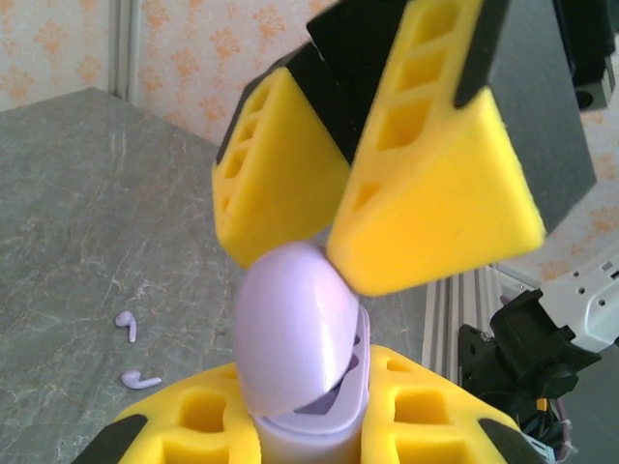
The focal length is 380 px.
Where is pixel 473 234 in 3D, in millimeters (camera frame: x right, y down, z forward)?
(31, 0, 69)

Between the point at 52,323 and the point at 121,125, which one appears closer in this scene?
the point at 52,323

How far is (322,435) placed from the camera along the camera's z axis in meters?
0.060

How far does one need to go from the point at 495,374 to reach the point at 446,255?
0.424m

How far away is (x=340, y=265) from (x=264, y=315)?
0.017m

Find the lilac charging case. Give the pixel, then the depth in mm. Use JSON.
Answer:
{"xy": [295, 330], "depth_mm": 65}

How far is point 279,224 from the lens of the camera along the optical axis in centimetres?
11.7

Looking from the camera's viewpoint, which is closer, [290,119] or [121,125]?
[290,119]

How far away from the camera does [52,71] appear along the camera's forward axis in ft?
2.062

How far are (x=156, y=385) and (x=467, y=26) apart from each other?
0.367 meters

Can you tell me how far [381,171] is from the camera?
69 mm

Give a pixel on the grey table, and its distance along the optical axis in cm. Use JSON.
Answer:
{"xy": [78, 214], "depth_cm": 46.9}

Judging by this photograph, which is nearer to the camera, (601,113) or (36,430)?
(36,430)

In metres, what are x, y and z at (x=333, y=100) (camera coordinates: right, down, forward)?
(0.010, -0.047, 0.134)

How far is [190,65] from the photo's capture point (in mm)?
712

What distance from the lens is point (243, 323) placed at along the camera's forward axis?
0.066 m

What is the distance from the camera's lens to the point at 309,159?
0.126m

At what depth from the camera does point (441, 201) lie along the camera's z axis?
0.215 ft

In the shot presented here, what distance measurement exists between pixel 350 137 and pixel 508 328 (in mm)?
344
